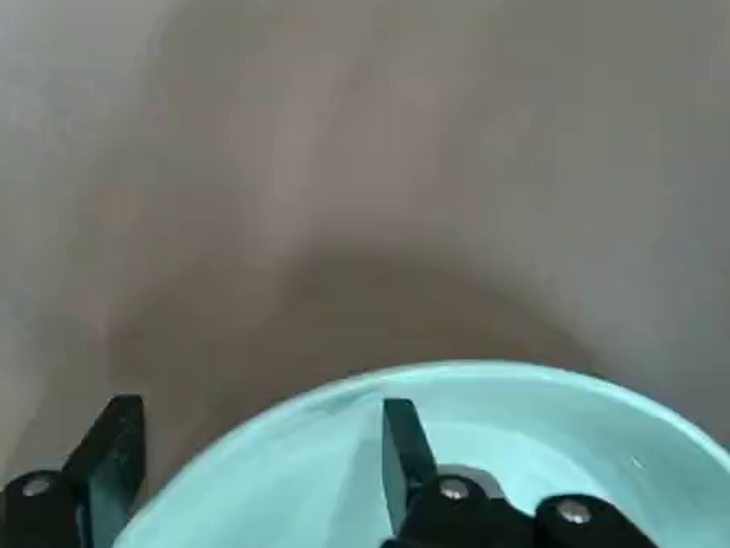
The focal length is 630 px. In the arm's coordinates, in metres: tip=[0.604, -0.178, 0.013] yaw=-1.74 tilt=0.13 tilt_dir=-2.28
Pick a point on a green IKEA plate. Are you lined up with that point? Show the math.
Green IKEA plate: at (275, 514)
Going straight down, the gripper lands at: (265, 423)
Error right in the image ≈ 0.002 m
Error up in the image ≈ -0.031 m
Image right, in the arm's axes = (cos(yaw), sin(yaw)) = (cos(-1.74), sin(-1.74)) = (-0.168, -0.986)
Image up, in the arm's axes = (-sin(yaw), cos(yaw)) = (0.986, -0.168)
Move = error right · image right + error up · image up = 0.002 · (-0.168, -0.986) + (-0.031) · (0.986, -0.168) = (-0.031, 0.003) m
Goal = tip + move = (0.604, -0.178) + (-0.031, 0.003) = (0.573, -0.175) m
Distance to move = √((-0.031)² + 0.003²) = 0.031 m
Lined up (within 0.02 m)? 0.031 ≥ 0.02, so no
